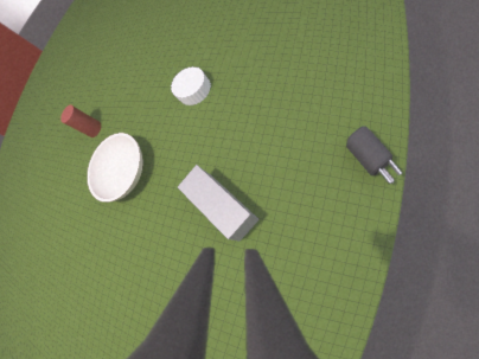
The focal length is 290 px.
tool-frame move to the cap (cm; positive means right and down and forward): [-5, -3, +26]
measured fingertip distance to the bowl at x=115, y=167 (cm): 30
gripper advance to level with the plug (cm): 14
